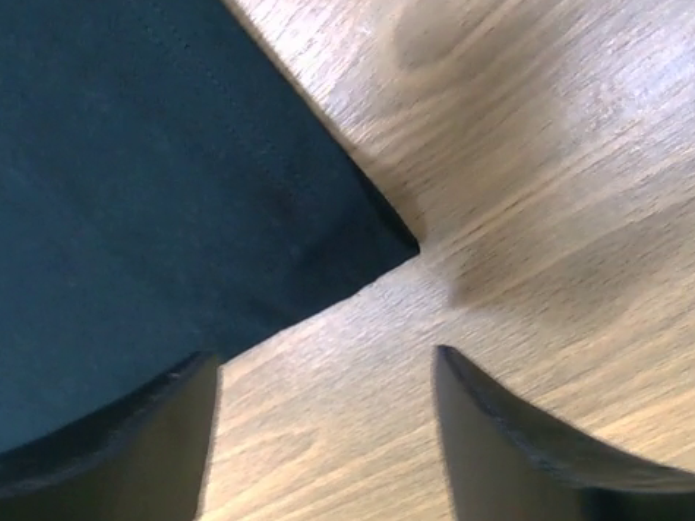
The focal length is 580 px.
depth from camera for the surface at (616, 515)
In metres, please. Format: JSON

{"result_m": 0.051}

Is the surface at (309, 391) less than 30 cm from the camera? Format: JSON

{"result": true}

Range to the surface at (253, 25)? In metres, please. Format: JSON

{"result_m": 0.143}

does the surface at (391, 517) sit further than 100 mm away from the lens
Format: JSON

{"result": true}

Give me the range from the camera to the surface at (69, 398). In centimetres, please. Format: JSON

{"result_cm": 21.7}

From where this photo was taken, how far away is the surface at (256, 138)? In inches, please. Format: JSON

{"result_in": 6.1}

